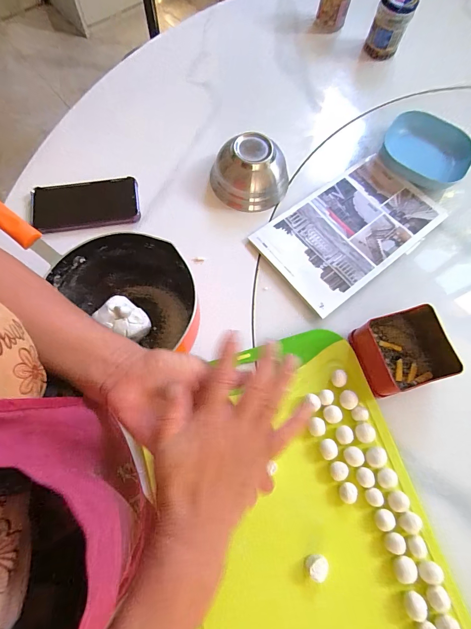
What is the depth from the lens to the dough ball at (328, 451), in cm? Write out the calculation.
Edge pixels: (329, 438), (329, 461)
Physical span across the line of sight ≈ 2.7 cm
Span in pixels = 461 - 438 = 23 px
Focal length ≈ 330 px
Depth = focal length * physical span / span in pixels = 330 * 2.7 / 23 = 38.7 cm
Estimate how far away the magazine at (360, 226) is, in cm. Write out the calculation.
Edge pixels: (287, 281), (410, 183)
Physical span across the line of sight ≈ 24.3 cm
Span in pixels = sqrt((410 - 287)^2 + (281 - 183)^2) = 157 px
Depth = focal length * physical span / span in pixels = 330 * 24.3 / 157 = 51.1 cm
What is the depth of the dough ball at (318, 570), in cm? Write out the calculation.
Edge pixels: (317, 554), (317, 583)
Physical span across the line of sight ≈ 3.1 cm
Span in pixels = 583 - 554 = 29 px
Depth = focal length * physical span / span in pixels = 330 * 3.1 / 29 = 35.3 cm
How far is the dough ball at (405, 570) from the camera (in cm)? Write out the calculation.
Edge pixels: (405, 556), (405, 585)
Physical span across the line of sight ≈ 3.2 cm
Span in pixels = 585 - 556 = 29 px
Depth = focal length * physical span / span in pixels = 330 * 3.2 / 29 = 36.4 cm
